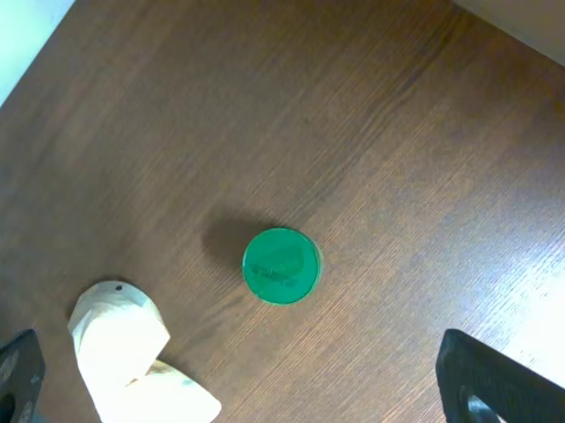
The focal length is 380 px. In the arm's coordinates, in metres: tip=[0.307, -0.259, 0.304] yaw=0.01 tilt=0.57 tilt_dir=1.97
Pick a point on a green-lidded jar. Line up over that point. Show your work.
Green-lidded jar: at (281, 264)
Where the gripper would land: (312, 278)
Gap right in the image ≈ -0.026 m
Gap up in the image ≈ 0.010 m
Image right, in the arm's axes = (cos(yaw), sin(yaw)) = (cos(0.01), sin(0.01)) = (1.000, 0.010)
Image up, in the arm's axes = (-sin(yaw), cos(yaw)) = (-0.010, 1.000)
Move = gap right · image right + gap up · image up = -0.026 · (1.000, 0.010) + 0.010 · (-0.010, 1.000) = (-0.026, 0.010) m
Goal = tip + move = (0.307, -0.259) + (-0.026, 0.010) = (0.281, -0.249) m
Distance to move = √((-0.026)² + 0.010²) = 0.028 m
Lined up before moving (within 0.02 m)? 0.028 ≥ 0.02, so no
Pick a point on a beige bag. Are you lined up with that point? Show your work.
Beige bag: at (124, 353)
Where the gripper would land: (312, 278)
Gap right in the image ≈ -0.192 m
Gap up in the image ≈ -0.082 m
Image right, in the arm's axes = (cos(yaw), sin(yaw)) = (cos(0.01), sin(0.01)) = (1.000, 0.010)
Image up, in the arm's axes = (-sin(yaw), cos(yaw)) = (-0.010, 1.000)
Move = gap right · image right + gap up · image up = -0.192 · (1.000, 0.010) + (-0.082) · (-0.010, 1.000) = (-0.191, -0.084) m
Goal = tip + move = (0.307, -0.259) + (-0.191, -0.084) = (0.116, -0.343) m
Distance to move = √((-0.191)² + (-0.084)²) = 0.209 m
Lined up (within 0.02 m)? 0.209 ≥ 0.02, so no
